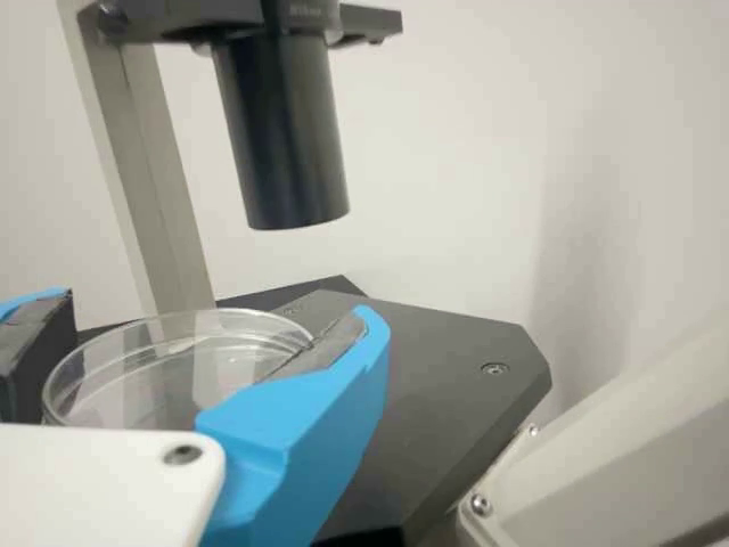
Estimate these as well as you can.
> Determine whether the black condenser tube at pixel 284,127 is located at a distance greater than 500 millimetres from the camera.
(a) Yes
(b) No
(b) No
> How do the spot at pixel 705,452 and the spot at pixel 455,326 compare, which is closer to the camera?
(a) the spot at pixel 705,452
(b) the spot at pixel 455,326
(a) the spot at pixel 705,452
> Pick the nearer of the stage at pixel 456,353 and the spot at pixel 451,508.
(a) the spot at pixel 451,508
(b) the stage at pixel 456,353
(a) the spot at pixel 451,508
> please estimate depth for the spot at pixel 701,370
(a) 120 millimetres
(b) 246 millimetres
(a) 120 millimetres
